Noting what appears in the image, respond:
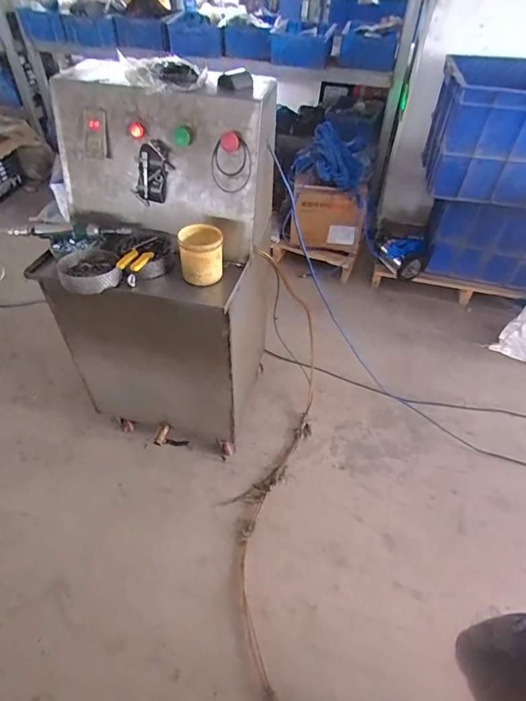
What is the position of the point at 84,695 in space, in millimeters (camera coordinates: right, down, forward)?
(-439, 850, 1023)

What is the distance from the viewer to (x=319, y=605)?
1.157m

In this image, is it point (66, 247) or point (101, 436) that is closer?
point (66, 247)

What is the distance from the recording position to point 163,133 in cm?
98.2

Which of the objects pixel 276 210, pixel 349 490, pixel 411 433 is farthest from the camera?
pixel 276 210

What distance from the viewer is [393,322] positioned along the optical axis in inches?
78.02

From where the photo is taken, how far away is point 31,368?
1.753m

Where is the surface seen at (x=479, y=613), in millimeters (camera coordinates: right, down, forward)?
(603, 732, 1159)

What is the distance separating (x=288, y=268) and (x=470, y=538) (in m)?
1.558

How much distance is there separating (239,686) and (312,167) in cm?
211.5

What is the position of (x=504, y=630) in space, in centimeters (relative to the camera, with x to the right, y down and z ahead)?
(37.3, 43.2, 64.1)

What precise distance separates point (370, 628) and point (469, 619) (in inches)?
10.85

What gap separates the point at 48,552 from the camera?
4.075ft

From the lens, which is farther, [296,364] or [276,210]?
[276,210]

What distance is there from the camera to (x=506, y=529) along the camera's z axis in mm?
1327

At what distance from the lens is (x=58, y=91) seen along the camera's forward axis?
3.229 feet

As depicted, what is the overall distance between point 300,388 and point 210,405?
514 millimetres

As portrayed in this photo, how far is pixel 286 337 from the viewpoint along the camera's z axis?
184.4 cm

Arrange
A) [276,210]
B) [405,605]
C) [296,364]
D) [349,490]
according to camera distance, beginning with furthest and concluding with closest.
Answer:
1. [276,210]
2. [296,364]
3. [349,490]
4. [405,605]

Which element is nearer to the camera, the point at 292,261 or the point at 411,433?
the point at 411,433

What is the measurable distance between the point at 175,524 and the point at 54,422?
62.1 centimetres

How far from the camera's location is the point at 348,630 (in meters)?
1.124

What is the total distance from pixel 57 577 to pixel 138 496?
0.309 metres
